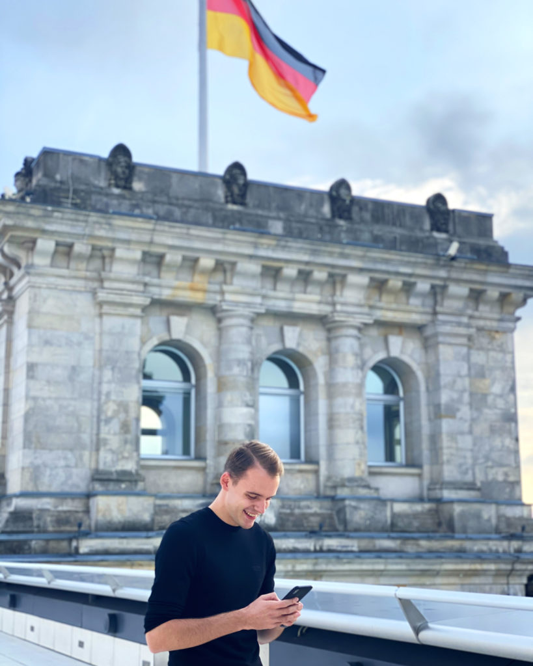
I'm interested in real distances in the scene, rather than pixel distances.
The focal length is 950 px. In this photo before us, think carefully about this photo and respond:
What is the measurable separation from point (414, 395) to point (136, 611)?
16998 millimetres

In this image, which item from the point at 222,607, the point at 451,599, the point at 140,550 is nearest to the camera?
the point at 222,607

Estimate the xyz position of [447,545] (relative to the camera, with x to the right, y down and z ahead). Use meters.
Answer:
(4.45, 5.22, 23.30)

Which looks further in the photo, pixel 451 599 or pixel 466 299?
pixel 466 299

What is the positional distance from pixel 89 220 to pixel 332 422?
7.85 metres

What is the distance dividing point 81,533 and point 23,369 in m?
3.87

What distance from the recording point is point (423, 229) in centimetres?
2655

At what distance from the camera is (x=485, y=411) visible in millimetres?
25719

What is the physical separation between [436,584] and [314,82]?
14.0 meters

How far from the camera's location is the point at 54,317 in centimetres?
2144

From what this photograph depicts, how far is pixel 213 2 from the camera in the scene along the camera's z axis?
2631 centimetres

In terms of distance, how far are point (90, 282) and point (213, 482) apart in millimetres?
5529

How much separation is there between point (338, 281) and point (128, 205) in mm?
5690

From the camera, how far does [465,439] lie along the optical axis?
25.0m

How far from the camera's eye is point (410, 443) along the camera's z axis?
25.5m

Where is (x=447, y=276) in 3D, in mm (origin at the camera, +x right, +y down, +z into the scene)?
(4831, -1503, 25312)

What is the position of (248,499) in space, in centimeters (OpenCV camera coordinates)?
(-9, 82, 463)

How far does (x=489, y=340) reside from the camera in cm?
2627

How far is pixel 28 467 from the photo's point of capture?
20594mm

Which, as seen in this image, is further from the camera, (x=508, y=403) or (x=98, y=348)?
(x=508, y=403)

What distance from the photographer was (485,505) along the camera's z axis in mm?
24609

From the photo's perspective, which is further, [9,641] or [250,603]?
[9,641]

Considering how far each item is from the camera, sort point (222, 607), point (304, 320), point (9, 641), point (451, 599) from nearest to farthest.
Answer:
point (222, 607) < point (451, 599) < point (9, 641) < point (304, 320)
